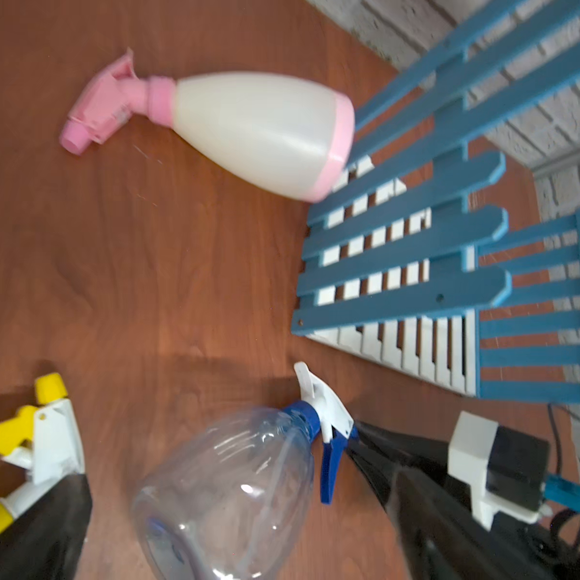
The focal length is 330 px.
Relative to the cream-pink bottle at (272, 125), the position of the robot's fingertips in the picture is lower.
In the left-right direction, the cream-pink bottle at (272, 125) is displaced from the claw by 0.021 meters to the right.
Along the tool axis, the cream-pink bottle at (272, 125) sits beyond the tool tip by 0.208 meters.
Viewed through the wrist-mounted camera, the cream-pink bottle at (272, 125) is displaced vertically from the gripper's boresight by 0.087 meters up.
